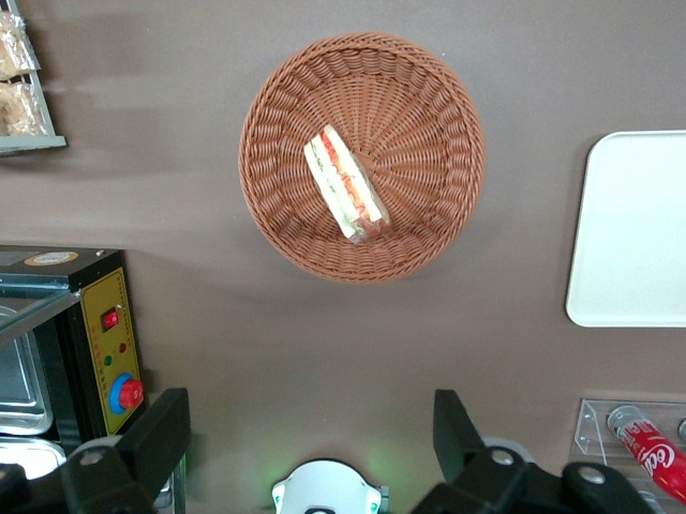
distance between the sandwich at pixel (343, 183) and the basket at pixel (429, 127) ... 14.3 centimetres
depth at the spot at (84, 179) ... 58.3 centimetres
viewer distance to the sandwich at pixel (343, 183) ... 46.3 centimetres
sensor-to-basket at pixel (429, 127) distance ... 51.5 centimetres
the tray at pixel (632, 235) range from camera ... 55.1 centimetres
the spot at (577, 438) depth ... 65.4 centimetres
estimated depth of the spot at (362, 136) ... 52.1 centimetres
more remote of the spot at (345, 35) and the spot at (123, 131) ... the spot at (123, 131)
